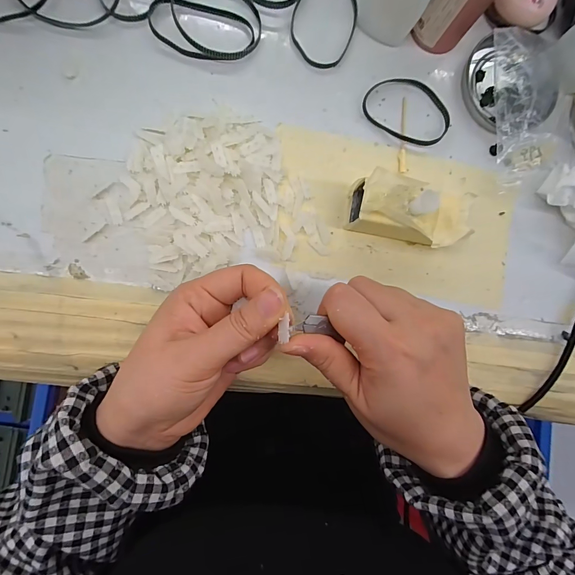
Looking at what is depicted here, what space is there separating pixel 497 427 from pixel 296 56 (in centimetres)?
29.6

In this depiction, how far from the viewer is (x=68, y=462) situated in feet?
0.512

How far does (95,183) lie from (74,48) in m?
0.094

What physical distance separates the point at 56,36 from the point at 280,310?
0.829 ft

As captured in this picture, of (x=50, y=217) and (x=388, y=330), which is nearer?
(x=388, y=330)

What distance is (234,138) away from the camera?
24.4 centimetres

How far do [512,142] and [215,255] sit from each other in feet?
0.800

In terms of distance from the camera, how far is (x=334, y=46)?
270mm

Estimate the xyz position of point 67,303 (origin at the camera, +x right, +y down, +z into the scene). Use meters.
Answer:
(-0.152, 0.012, 0.228)

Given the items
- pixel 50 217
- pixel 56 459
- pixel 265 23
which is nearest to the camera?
pixel 56 459

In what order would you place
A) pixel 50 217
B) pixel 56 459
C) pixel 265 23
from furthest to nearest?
pixel 265 23 > pixel 50 217 > pixel 56 459

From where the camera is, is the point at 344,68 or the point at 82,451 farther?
the point at 344,68

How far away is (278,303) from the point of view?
0.560 feet

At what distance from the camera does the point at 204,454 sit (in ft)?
0.697

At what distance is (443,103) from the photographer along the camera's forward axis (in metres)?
0.284

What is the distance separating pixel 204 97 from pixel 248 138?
4.6 cm

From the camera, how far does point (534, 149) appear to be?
11.10 inches

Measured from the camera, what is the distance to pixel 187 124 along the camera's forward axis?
0.812ft

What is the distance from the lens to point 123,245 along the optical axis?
240 millimetres

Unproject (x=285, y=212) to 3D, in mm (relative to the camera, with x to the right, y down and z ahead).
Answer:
(-2, -55, 256)

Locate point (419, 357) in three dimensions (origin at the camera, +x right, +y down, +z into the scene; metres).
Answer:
(0.065, 0.035, 0.165)

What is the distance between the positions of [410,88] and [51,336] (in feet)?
1.069

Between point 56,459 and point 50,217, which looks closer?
point 56,459
